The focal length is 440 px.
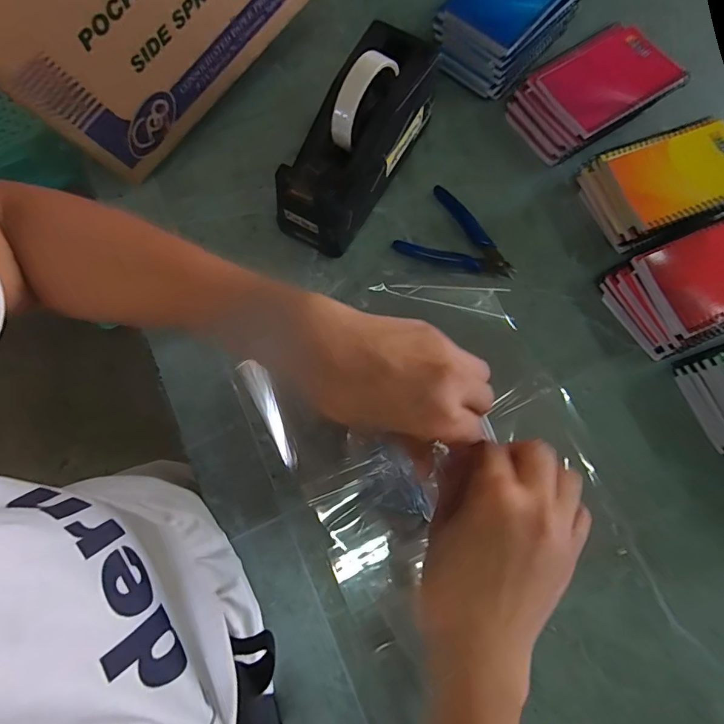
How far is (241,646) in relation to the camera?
32.4 centimetres

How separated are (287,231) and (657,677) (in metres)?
0.523

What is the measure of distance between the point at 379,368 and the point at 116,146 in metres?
0.393

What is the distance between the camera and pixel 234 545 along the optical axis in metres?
0.394

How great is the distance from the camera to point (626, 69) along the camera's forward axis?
0.475 meters

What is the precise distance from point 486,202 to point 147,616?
1.562 feet

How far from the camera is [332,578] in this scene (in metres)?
0.392

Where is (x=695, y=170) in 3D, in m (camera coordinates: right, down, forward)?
(0.331, -0.191, 0.441)

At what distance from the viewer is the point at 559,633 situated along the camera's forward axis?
373 millimetres

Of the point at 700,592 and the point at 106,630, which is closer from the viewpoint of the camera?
the point at 106,630

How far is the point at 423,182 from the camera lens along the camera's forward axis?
488mm

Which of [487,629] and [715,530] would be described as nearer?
[487,629]

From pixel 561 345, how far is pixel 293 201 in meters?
0.296

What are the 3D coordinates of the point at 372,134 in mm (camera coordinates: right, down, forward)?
(9, -213, 416)

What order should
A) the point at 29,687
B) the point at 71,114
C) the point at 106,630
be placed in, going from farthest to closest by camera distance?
the point at 71,114
the point at 106,630
the point at 29,687

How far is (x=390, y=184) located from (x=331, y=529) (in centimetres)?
36.2

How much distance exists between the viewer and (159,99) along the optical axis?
0.426 metres

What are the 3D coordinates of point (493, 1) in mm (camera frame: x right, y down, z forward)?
(144, -394, 485)

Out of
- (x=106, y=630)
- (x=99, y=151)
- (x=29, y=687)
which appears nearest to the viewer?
(x=29, y=687)

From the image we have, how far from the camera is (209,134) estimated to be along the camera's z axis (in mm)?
497

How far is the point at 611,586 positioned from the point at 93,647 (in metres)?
0.395

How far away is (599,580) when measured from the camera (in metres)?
0.389

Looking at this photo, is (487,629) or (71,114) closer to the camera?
(487,629)
